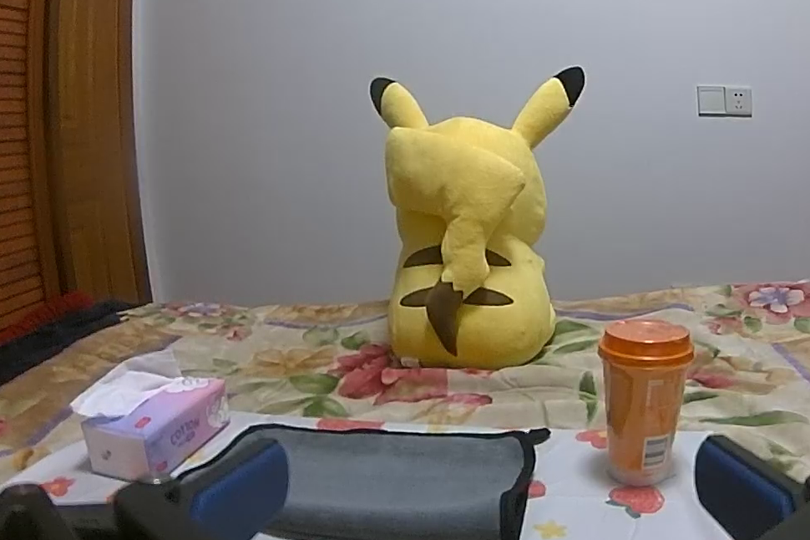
<question>Which direction should the yellow plush toy be nudged, right or left, to bring it sideways toward the orange cup in the picture?</question>
<answer>Right.</answer>
<question>Suppose a pointer is wrongly resting on the yellow plush toy instead of the orange cup. To fix it, should it slide right or left in the picture?</question>
<answer>Right.</answer>
